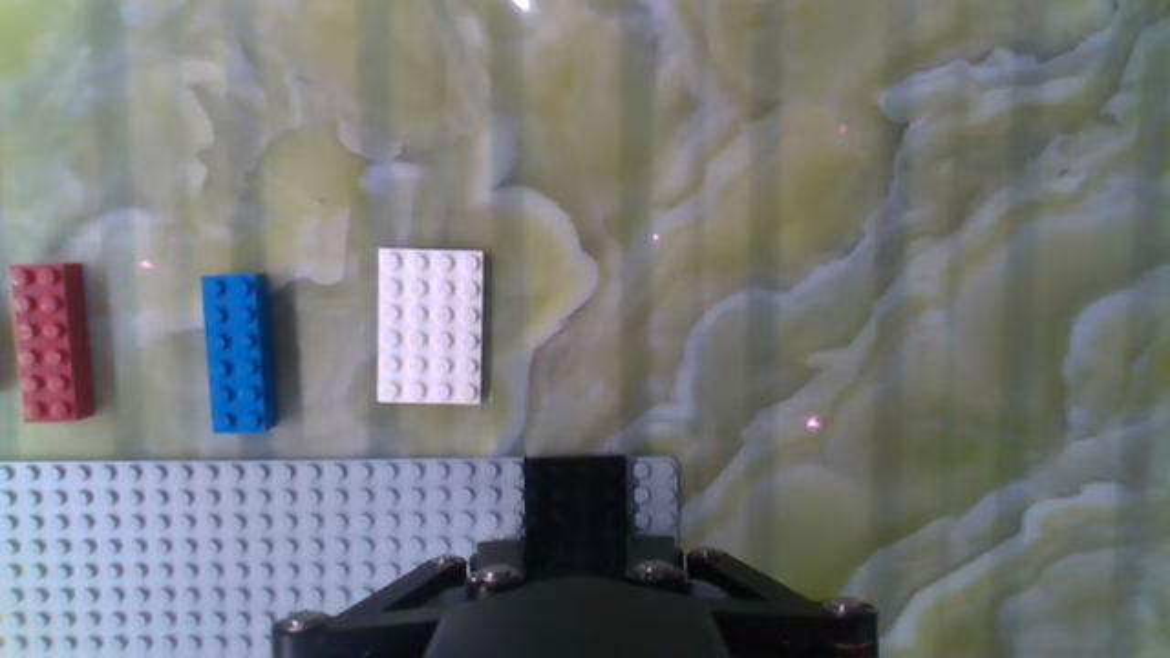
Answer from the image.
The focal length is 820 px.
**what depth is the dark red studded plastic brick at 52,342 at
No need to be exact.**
25 cm

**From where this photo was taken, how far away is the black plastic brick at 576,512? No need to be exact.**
25 cm

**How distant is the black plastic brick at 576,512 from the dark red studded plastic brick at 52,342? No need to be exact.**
16 cm

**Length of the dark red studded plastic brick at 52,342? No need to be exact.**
5 cm

